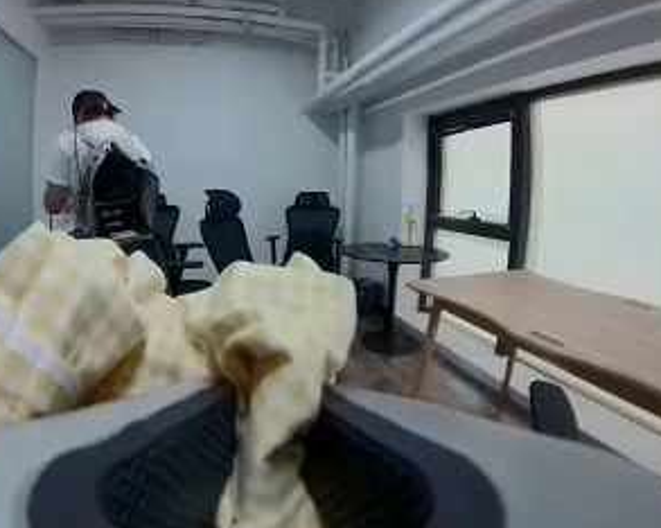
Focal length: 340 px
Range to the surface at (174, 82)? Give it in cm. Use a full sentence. The distance from the camera to the surface at (174, 82) is 293.5 cm.
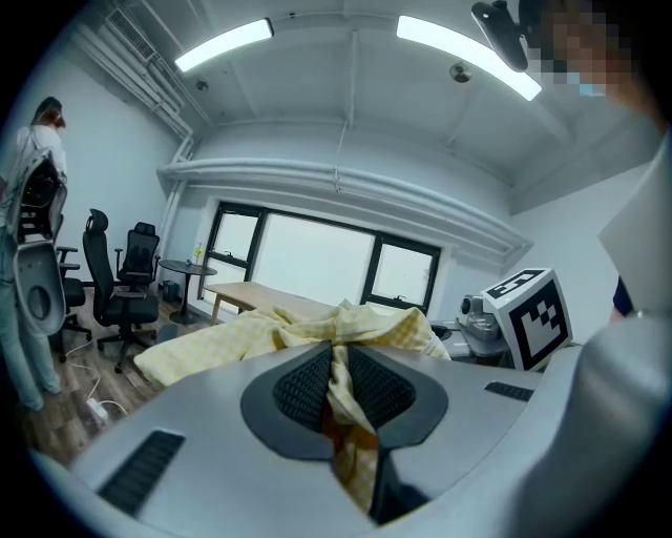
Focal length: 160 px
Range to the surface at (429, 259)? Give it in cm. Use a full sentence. The distance from the camera to the surface at (429, 259) is 224.4 cm.
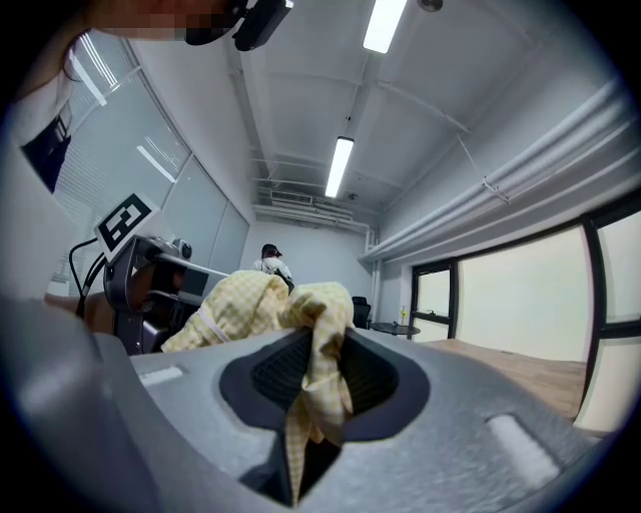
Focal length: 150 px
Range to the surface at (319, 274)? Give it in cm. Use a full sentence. The distance from the camera to the surface at (319, 274) is 363.7 cm.
